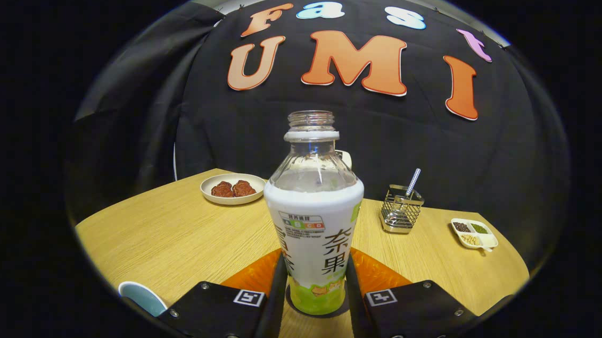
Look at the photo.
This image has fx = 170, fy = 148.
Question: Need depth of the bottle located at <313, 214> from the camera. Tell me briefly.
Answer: 3.0 inches from the camera.

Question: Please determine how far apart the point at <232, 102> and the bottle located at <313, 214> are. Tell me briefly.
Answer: Looks like 28.9 inches.

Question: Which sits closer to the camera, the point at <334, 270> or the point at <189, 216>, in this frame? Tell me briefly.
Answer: Going with the point at <334, 270>.

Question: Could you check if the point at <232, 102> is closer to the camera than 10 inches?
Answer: No

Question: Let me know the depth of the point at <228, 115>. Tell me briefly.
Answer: Looks like 26.4 inches.

